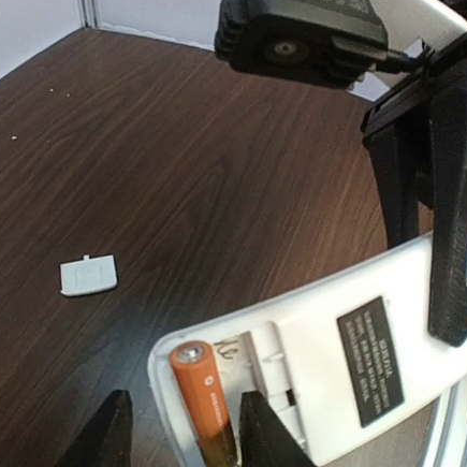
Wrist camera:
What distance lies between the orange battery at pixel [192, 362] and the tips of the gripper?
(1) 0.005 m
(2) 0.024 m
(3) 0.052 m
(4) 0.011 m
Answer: (2)
